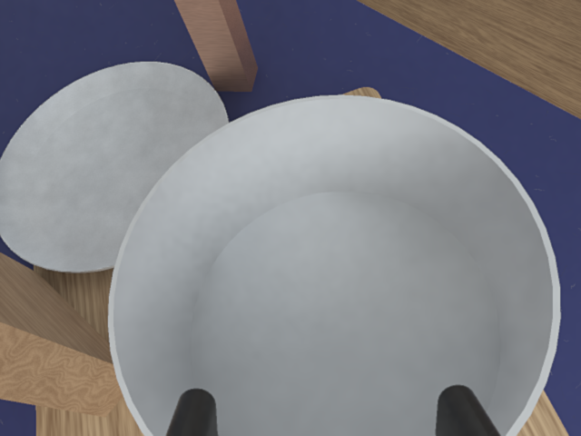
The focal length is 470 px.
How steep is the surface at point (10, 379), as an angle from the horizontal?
90 degrees

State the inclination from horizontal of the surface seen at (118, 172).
0 degrees

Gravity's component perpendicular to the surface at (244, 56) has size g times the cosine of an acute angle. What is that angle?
90 degrees

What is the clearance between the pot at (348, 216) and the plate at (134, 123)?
35 mm

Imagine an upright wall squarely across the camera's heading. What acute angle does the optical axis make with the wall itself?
30 degrees

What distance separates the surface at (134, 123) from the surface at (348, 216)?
256 mm

